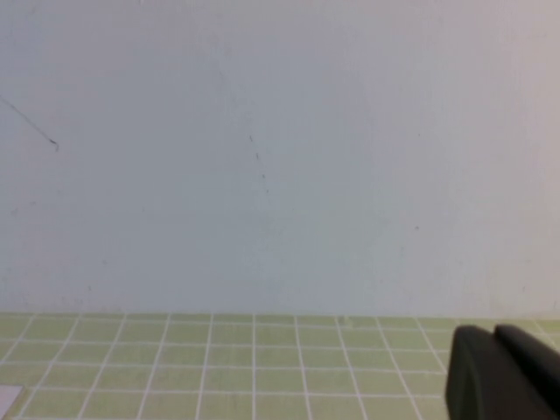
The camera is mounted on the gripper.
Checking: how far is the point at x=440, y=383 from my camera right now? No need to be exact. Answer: About 20 in from the camera.
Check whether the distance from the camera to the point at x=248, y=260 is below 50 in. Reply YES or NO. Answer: YES.
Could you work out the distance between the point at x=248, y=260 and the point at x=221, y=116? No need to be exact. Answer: Estimated: 6 in.
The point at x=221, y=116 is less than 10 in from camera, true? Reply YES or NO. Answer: NO.
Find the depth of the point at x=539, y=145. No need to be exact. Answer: Close to 23 in.
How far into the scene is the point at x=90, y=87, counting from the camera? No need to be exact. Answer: Maybe 20 in.
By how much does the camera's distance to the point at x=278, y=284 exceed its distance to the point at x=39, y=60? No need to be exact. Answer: It's 4 in deeper.
